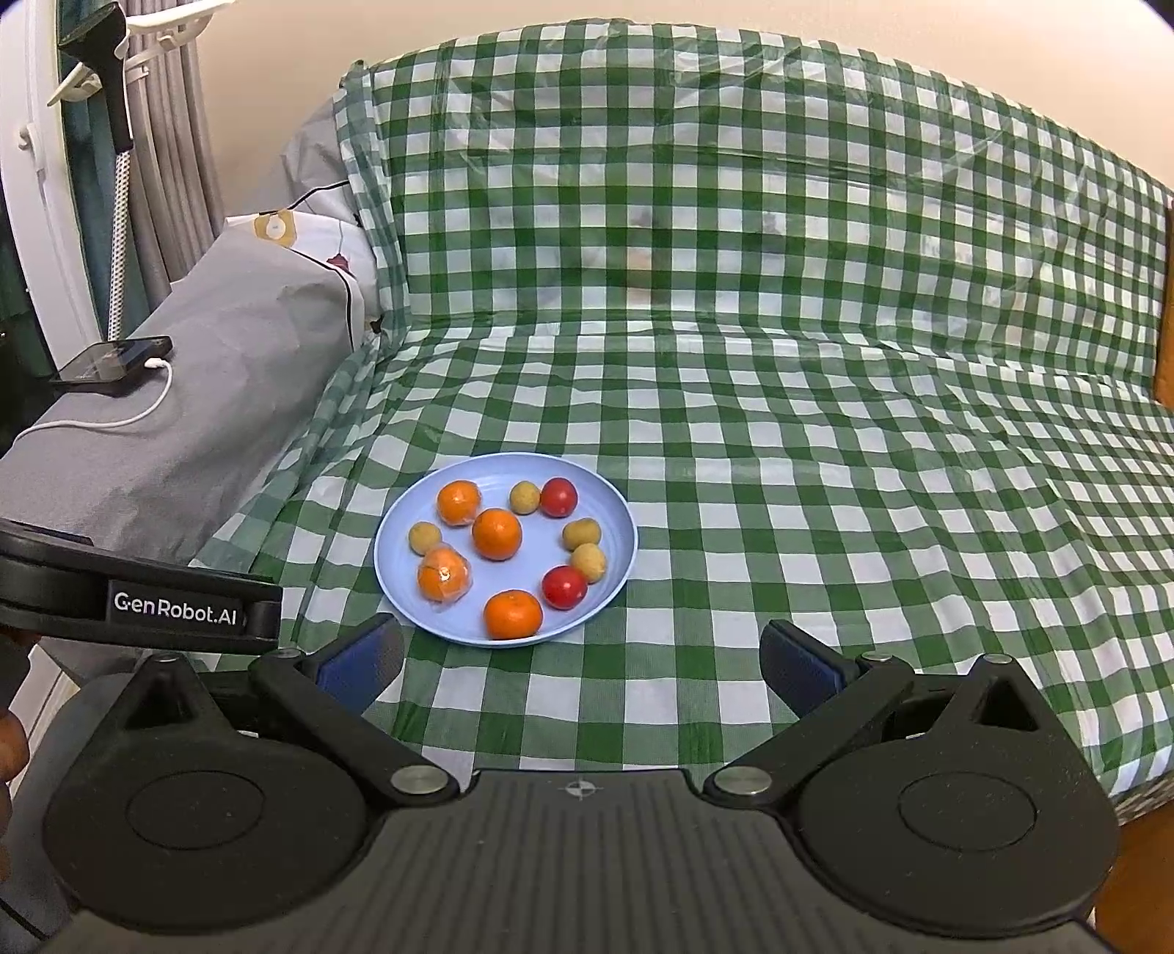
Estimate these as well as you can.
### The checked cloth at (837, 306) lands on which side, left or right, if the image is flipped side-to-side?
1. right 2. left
2.

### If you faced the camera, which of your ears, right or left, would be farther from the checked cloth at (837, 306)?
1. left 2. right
2.

